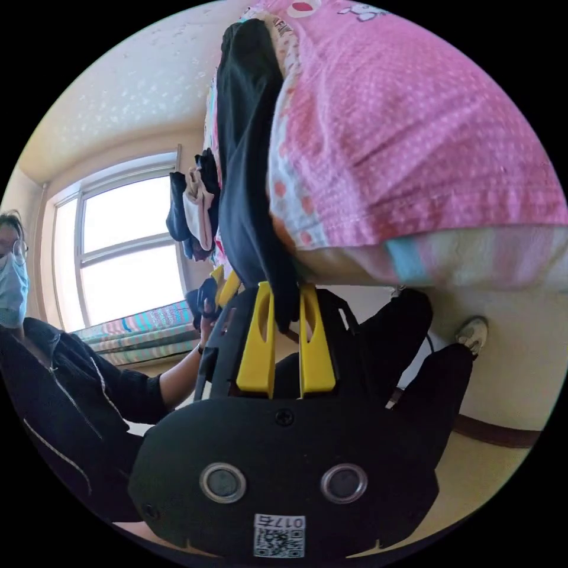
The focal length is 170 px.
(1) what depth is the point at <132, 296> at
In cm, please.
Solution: 110.3
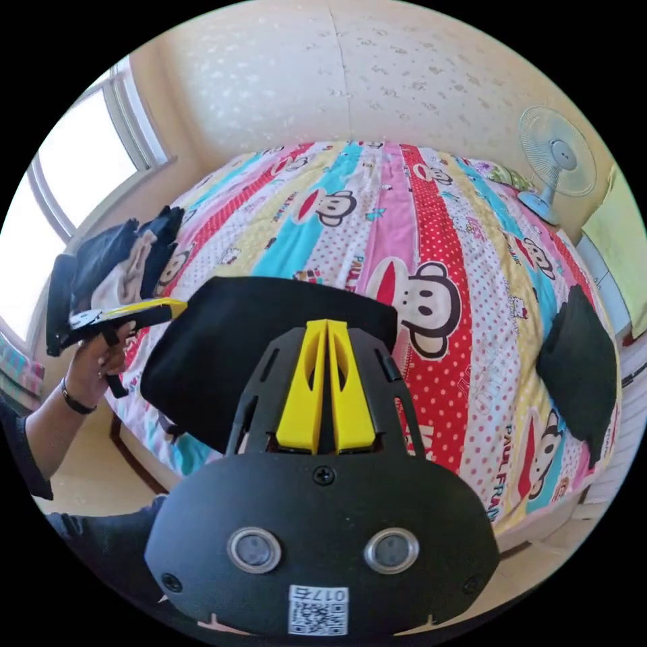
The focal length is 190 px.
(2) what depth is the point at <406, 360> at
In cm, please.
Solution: 20.7
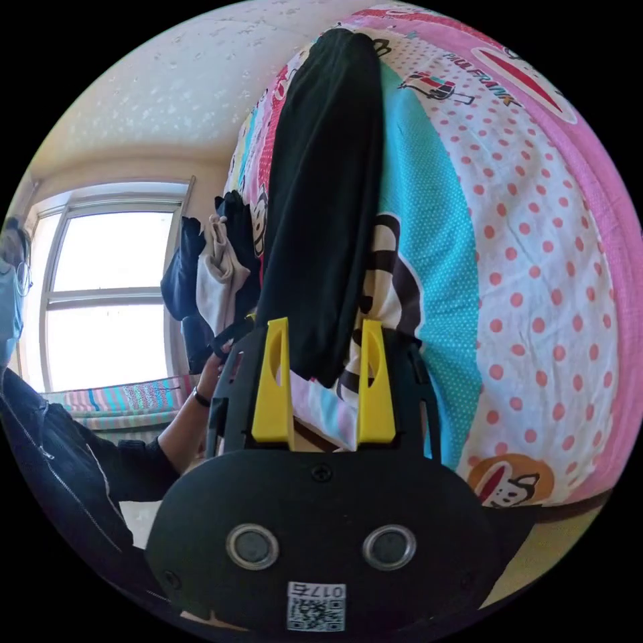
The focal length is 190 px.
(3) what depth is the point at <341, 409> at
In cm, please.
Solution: 16.1
